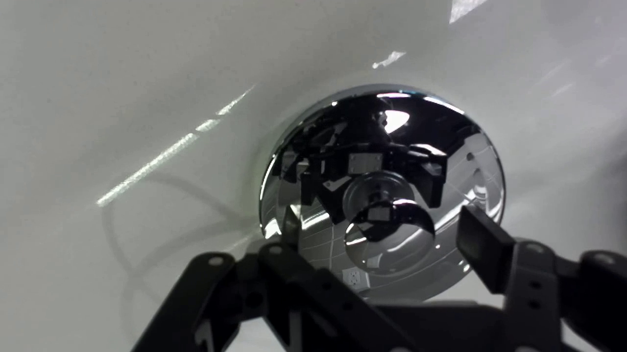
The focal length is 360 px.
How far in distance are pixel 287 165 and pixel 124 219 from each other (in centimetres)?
10.4

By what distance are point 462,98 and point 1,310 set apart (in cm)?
31.1

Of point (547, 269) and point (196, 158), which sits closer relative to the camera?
point (547, 269)

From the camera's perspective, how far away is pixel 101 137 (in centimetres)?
18.8

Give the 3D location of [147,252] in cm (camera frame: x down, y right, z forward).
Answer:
(4.4, -10.1, 21.6)

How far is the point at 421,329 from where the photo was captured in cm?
8.7

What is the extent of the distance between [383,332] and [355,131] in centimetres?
11.3

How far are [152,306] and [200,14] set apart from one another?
18.1 cm

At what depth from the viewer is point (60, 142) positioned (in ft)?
0.621

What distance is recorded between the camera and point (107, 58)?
17.2cm

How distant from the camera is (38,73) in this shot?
6.90 inches

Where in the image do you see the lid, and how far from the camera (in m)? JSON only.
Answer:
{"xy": [441, 162], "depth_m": 0.180}

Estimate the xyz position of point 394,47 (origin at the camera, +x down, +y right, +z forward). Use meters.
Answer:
(-0.062, 0.037, 0.169)

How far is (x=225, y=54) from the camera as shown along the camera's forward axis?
0.561 feet

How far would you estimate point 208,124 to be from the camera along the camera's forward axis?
0.606 feet

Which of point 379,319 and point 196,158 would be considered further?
point 196,158

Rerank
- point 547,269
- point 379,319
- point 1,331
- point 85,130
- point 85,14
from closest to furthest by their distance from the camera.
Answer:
point 379,319 → point 547,269 → point 85,14 → point 85,130 → point 1,331

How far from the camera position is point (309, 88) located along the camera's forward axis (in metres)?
0.177
